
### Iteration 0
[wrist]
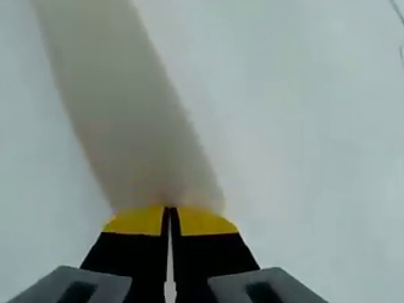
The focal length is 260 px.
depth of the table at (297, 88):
17 centimeters.
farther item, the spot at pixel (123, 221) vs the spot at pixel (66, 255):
The spot at pixel (66, 255).
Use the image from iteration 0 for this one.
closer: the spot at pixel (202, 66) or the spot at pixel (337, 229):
The spot at pixel (202, 66).

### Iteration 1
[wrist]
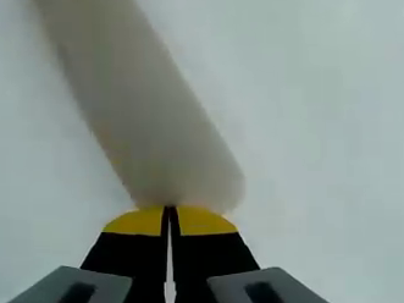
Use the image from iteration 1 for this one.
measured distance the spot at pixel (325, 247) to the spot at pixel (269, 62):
14 centimeters.

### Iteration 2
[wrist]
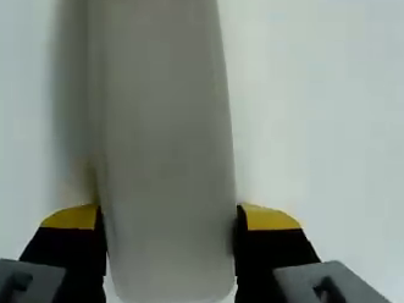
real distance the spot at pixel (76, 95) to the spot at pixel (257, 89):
9 centimeters.
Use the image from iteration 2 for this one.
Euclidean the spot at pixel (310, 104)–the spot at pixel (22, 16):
17 centimeters.
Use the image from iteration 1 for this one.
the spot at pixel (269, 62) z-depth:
16 centimeters.
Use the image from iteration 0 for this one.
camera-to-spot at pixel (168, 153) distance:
16 centimeters.
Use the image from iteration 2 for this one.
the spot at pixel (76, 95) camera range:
12 centimeters.
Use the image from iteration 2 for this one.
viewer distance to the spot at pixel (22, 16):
10 centimeters.
